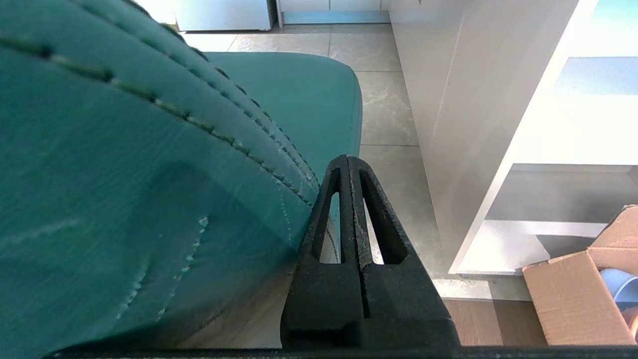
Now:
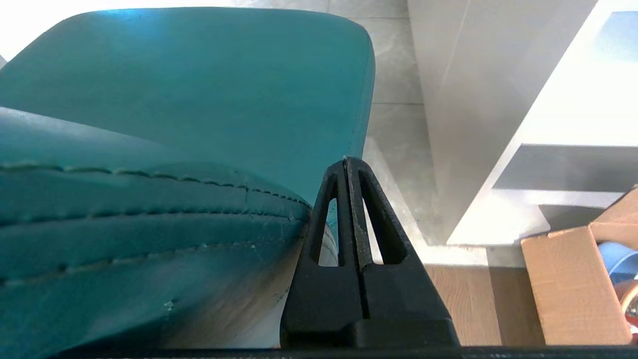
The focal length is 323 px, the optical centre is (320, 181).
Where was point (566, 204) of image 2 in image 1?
[564, 234]
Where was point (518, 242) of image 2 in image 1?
[520, 271]
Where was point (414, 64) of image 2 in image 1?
[408, 111]
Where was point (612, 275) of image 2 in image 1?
[617, 302]
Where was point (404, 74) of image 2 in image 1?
[399, 119]
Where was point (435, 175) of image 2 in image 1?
[433, 210]
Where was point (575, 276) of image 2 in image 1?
[580, 301]
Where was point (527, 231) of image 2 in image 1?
[527, 261]
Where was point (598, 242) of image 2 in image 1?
[599, 268]
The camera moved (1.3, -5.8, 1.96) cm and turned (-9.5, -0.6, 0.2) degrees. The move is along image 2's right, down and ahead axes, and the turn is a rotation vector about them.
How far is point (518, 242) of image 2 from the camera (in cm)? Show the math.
In image 1: (520, 271)
Lens distortion: small
Corrected for the turn = (520, 271) rotated by (9.5, 0.6, -0.2) degrees = (519, 215)
Shift in y = 215 - 242 = -27 px
Pixels from centre = 215 - 181 = 34 px
Depth = (focal length * move down - pixels from centre * move ahead) / shift = (323 * (-5.8) - 34 * 1.96) / (-27) = (-1873.4 - 66.64) / (-27) = -1940.04 / (-27) = 71.9 cm
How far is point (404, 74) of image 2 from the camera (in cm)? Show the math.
In image 1: (399, 119)
Lens distortion: small
Corrected for the turn = (399, 119) rotated by (9.5, 0.6, -0.2) degrees = (406, 61)
Shift in y = 61 - 74 = -13 px
Pixels from centre = 61 - 181 = -120 px
Depth = (focal length * move down - pixels from centre * move ahead) / shift = (323 * (-5.8) - (-120) * 1.96) / (-13) = (-1873.4 - (-235.2)) / (-13) = -1638.2 / (-13) = 126.0 cm
